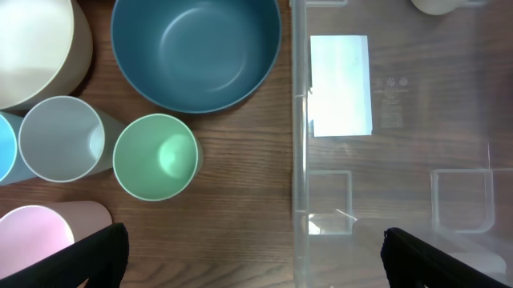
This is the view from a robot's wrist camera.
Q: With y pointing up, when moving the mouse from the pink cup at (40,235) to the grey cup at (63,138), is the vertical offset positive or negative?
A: Positive
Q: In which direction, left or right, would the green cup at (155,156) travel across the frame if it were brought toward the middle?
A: Right
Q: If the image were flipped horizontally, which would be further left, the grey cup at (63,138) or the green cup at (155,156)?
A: The green cup
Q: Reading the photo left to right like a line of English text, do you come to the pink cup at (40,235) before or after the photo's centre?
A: Before
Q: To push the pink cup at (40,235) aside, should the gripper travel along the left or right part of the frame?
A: Left
